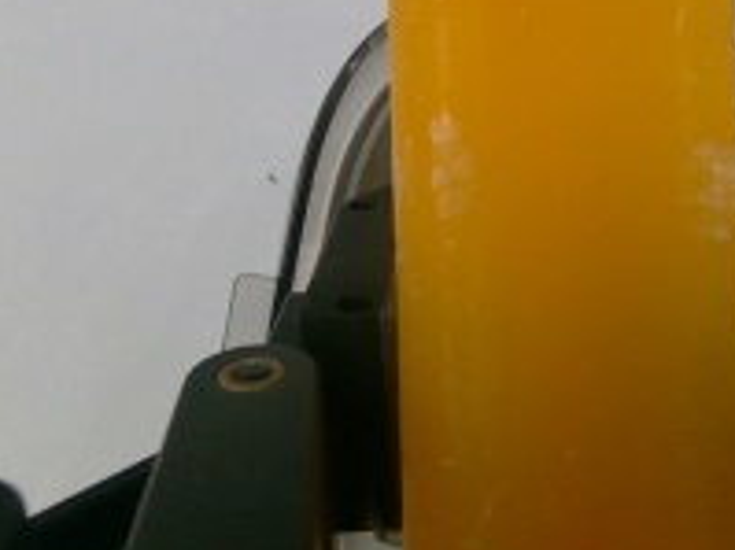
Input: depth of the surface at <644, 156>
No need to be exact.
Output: Around 7 cm.
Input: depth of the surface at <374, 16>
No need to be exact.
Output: Around 19 cm.
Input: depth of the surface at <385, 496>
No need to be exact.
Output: Around 9 cm.
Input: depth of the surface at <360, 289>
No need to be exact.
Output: Around 9 cm.
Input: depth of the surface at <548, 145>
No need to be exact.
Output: Around 8 cm.
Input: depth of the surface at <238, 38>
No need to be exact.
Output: Around 20 cm.
